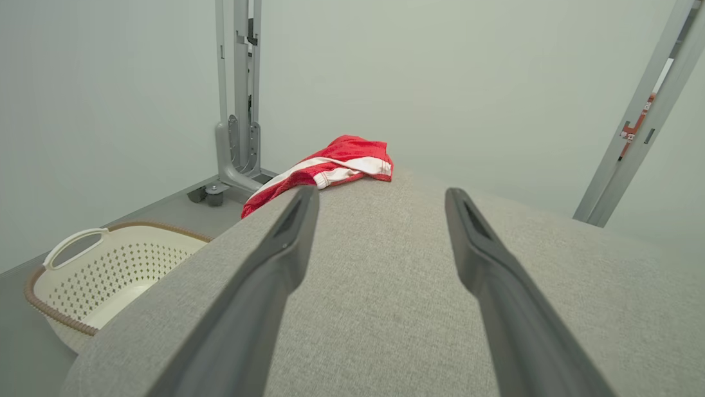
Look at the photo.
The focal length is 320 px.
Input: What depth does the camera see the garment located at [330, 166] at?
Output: The camera is 50 centimetres from the garment located at [330, 166].
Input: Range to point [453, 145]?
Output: That's 81 centimetres.
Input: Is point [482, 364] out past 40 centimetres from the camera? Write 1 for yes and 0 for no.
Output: 0
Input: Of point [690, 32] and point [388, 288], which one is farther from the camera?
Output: It's point [690, 32].
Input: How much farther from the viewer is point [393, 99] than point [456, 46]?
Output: By about 12 centimetres.
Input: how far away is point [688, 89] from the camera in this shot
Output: 56 centimetres.
